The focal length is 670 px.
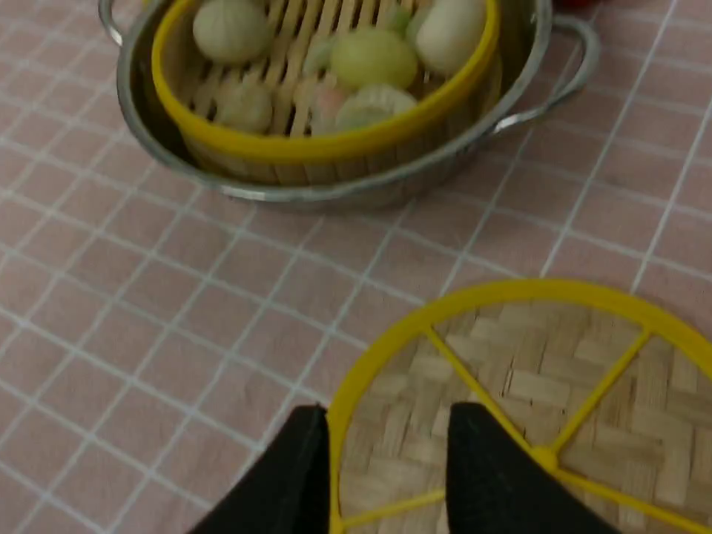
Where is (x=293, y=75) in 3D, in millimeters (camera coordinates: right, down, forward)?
(-44, -134, 474)

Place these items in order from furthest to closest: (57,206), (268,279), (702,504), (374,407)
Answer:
(57,206) > (268,279) > (374,407) > (702,504)

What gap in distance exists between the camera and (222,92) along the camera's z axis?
467 millimetres

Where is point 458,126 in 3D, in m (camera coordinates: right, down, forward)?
(0.060, -0.082, 0.394)

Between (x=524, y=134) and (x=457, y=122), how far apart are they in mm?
79

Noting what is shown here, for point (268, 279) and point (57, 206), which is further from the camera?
point (57, 206)

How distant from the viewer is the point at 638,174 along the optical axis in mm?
415

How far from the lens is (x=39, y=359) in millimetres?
443

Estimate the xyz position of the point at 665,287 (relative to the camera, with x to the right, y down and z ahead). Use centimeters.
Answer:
(17.2, 1.1, 37.4)

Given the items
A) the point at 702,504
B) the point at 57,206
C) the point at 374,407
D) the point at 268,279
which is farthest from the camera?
the point at 57,206

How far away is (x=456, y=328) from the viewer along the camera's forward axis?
1.228ft

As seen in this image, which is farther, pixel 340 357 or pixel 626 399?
pixel 340 357

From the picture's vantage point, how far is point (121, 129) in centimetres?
54.6

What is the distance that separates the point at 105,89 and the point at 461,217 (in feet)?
1.114

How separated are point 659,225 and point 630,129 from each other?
0.075 m

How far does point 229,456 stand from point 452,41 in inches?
11.00

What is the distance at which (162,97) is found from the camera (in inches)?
16.34

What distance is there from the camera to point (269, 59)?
0.486 metres

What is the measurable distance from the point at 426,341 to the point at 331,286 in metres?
0.078

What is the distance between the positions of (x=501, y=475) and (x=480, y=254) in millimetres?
329

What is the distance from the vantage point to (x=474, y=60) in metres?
0.391

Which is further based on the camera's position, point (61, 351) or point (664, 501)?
point (61, 351)

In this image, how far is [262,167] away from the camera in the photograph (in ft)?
1.303
